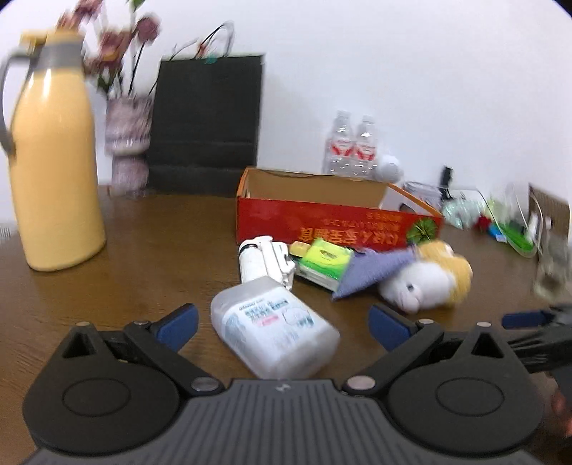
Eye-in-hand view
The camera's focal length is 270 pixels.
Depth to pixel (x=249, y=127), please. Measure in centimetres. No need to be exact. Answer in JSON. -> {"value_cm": 54}
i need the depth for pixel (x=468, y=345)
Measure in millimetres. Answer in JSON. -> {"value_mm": 68}
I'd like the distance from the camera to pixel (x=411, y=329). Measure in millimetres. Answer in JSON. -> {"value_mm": 97}
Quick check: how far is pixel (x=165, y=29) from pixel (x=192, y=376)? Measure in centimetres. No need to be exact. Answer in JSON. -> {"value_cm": 84}
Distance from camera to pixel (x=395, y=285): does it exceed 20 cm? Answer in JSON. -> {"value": true}
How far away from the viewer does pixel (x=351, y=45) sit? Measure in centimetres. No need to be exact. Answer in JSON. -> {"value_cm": 55}
